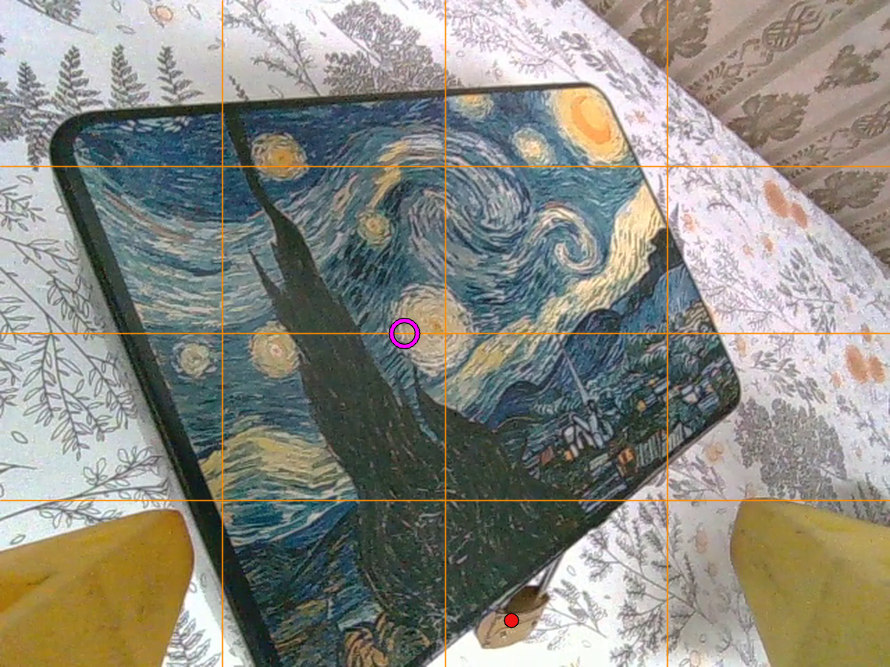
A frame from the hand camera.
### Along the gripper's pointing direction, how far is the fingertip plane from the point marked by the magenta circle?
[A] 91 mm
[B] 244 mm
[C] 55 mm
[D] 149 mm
A

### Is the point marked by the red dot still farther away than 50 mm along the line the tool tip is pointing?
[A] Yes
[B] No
A

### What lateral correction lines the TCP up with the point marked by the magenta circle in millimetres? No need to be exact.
left by 17 mm

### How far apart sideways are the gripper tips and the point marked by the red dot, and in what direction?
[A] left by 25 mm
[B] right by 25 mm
B

